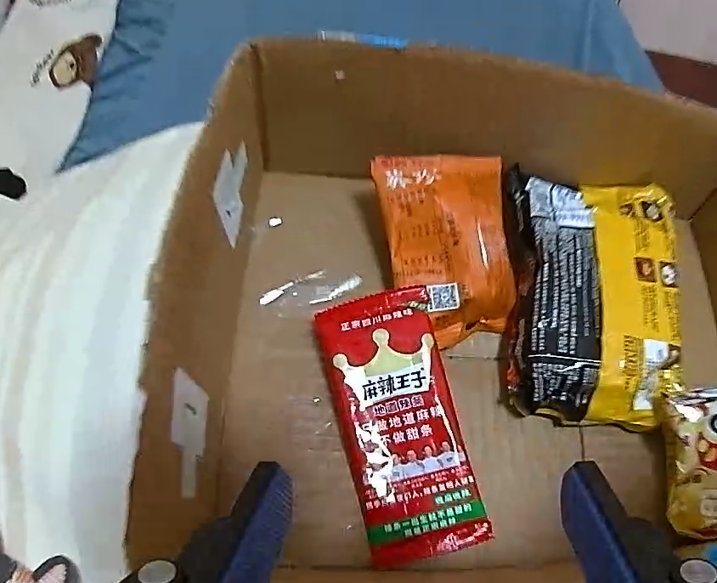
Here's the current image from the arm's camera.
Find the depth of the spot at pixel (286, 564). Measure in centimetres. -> Depth: 22.5 cm.
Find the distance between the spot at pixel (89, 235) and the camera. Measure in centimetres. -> 32.0 cm.
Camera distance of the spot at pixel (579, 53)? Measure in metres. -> Looks like 0.883 m.
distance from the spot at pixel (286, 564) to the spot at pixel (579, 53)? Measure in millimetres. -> It comes to 1004 mm.
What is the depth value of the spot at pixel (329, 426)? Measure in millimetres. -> Around 259 mm.
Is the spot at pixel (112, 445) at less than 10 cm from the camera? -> Nope.
